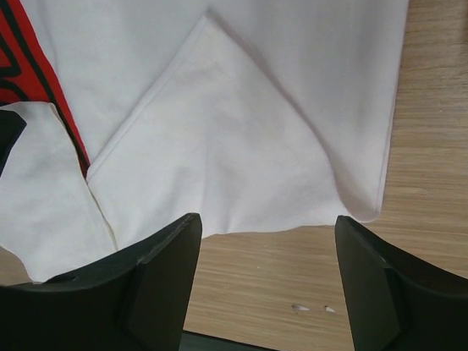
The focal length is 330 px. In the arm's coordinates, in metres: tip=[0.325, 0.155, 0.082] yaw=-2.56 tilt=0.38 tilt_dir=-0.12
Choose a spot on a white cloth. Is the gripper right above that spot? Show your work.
White cloth: at (53, 226)
Going straight down, the gripper lands at: (299, 147)
Offset right in the image ≈ -0.250 m
Offset up in the image ≈ -0.138 m
Image right, in the arm's axes = (cos(yaw), sin(yaw)) = (cos(-2.56), sin(-2.56)) = (-0.836, -0.549)
Image up, in the arm's axes = (-sin(yaw), cos(yaw)) = (0.549, -0.836)
Move = offset right × image right + offset up × image up = -0.250 × (-0.836, -0.549) + (-0.138) × (0.549, -0.836) = (0.133, 0.253) m
Target = tip + move = (0.325, 0.155) + (0.133, 0.253) = (0.458, 0.408) m
Length of the move = √(0.133² + 0.253²) = 0.286 m
Lined up (within 0.02 m)? 0.286 ≥ 0.02, so no
